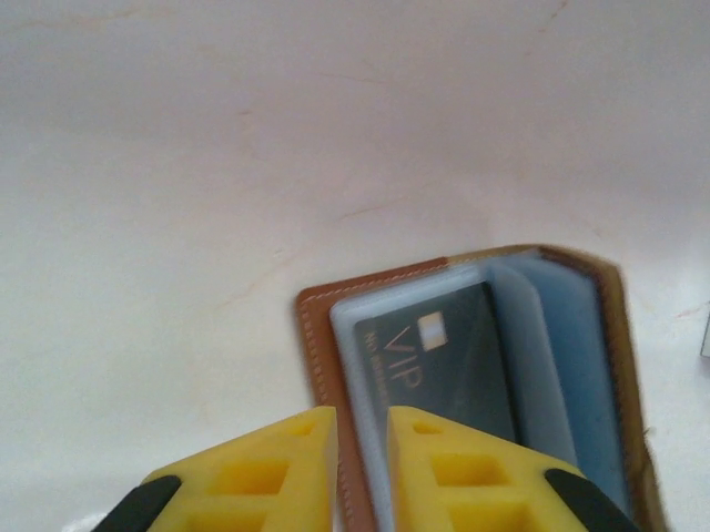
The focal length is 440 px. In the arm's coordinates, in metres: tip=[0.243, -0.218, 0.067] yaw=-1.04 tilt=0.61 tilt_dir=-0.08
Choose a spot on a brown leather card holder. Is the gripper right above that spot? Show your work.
Brown leather card holder: pixel (316, 333)
Spot straight below the gripper: (302, 378)
Gap right in the image ≈ 0.004 m
Gap up in the image ≈ 0.015 m
Image right, in the arm's axes = (cos(yaw), sin(yaw)) = (cos(-1.04), sin(-1.04)) = (0.506, -0.862)
Image up, in the arm's axes = (-sin(yaw), cos(yaw)) = (0.862, 0.506)
Move = gap right × image right + gap up × image up = 0.004 × (0.506, -0.862) + 0.015 × (0.862, 0.506) = (0.015, 0.004) m
Target = tip + move = (0.243, -0.218) + (0.015, 0.004) = (0.258, -0.214) m
Length of the move = √(0.015² + 0.004²) = 0.016 m
Lined up (within 0.02 m)? 0.016 < 0.02, so yes
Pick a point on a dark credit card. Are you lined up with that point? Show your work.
Dark credit card: pixel (444, 366)
Spot straight below the gripper: (302, 378)
Gap right in the image ≈ 0.050 m
Gap up in the image ≈ 0.001 m
Image right, in the arm's axes = (cos(yaw), sin(yaw)) = (cos(-1.04), sin(-1.04)) = (0.506, -0.862)
Image up, in the arm's axes = (-sin(yaw), cos(yaw)) = (0.862, 0.506)
Move = gap right × image right + gap up × image up = 0.050 × (0.506, -0.862) + 0.001 × (0.862, 0.506) = (0.026, -0.043) m
Target = tip + move = (0.243, -0.218) + (0.026, -0.043) = (0.269, -0.261) m
Length of the move = √(0.026² + (-0.043)²) = 0.050 m
Lined up (within 0.02 m)? 0.050 ≥ 0.02, so no
